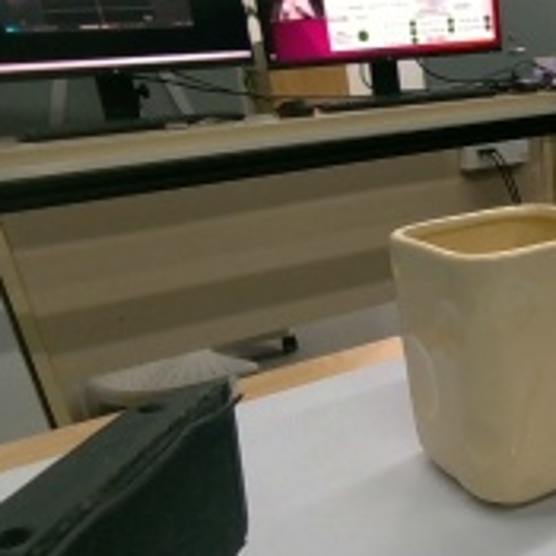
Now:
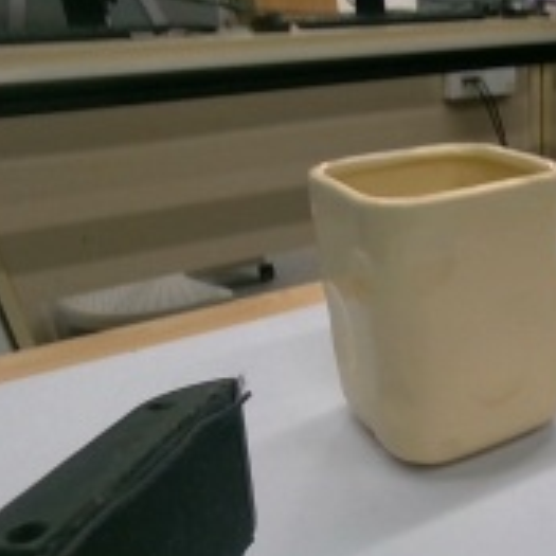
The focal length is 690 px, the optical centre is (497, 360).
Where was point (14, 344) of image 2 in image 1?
[52, 422]
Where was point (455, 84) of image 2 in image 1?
[472, 156]
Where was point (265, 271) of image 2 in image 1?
[288, 343]
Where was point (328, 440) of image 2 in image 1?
[409, 486]
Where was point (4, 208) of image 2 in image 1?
[46, 291]
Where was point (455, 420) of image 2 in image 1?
[536, 460]
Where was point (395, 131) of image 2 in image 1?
[415, 203]
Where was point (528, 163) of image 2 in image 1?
out of view
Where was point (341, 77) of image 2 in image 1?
[366, 155]
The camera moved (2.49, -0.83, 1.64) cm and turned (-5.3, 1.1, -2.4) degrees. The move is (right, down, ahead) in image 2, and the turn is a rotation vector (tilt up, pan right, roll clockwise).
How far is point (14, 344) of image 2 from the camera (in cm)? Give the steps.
Same point in image 1: (52, 422)
Lens distortion: too large to triangulate
Estimated depth ≈ 126.4 cm
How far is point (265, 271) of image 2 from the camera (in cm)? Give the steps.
Same point in image 1: (288, 343)
Lens distortion: small
Without the rotation = (288, 343) rotated by (5.3, -1.1, 2.4) degrees = (274, 269)
Disparity in x = 274 - 265 = 9 px, too small to triangulate
Estimated depth ≈ 215.5 cm
